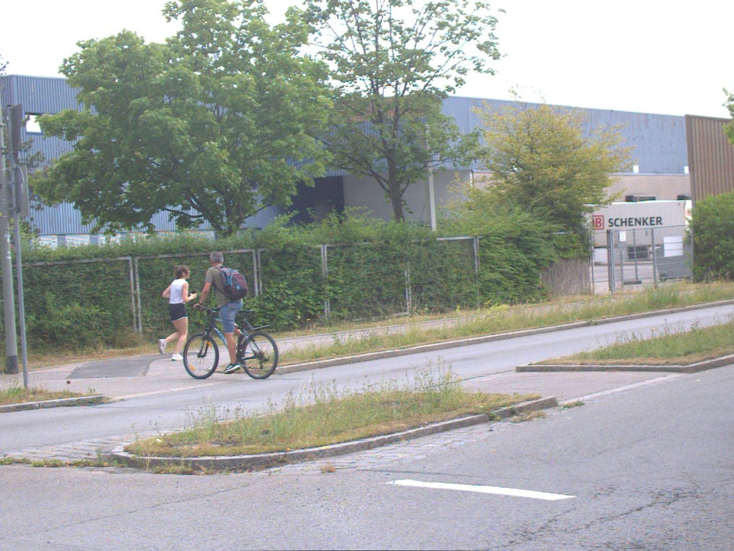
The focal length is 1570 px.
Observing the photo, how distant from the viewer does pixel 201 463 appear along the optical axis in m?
13.0

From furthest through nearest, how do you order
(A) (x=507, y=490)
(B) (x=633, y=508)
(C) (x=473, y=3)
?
(C) (x=473, y=3) → (A) (x=507, y=490) → (B) (x=633, y=508)

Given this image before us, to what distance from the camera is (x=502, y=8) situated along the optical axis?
37.3 meters

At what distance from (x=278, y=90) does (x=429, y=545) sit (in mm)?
24943

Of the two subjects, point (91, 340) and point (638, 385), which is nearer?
point (638, 385)

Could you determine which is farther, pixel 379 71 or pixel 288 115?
pixel 379 71

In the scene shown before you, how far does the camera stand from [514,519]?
31.3ft

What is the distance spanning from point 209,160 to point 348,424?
19.7m

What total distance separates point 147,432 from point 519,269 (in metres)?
23.4

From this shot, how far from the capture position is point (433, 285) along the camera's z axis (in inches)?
1423

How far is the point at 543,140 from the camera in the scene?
142ft

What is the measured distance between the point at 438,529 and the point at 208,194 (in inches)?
981

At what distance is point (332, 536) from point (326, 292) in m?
24.0

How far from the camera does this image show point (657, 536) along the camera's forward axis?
8.68m

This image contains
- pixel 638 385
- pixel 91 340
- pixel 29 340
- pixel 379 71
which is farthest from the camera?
pixel 379 71

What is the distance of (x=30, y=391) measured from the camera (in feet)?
66.1

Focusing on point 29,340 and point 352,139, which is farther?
point 352,139

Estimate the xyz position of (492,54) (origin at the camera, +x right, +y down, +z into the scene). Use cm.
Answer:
(307, -535, 3846)

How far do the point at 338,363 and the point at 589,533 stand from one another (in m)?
14.6

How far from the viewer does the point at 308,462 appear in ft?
42.4

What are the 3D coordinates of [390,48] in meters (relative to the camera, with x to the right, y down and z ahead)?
(0.58, -5.49, 38.25)

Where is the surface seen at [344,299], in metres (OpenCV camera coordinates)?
(-0.49, 0.51, 33.41)

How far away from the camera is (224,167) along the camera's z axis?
31.4 meters
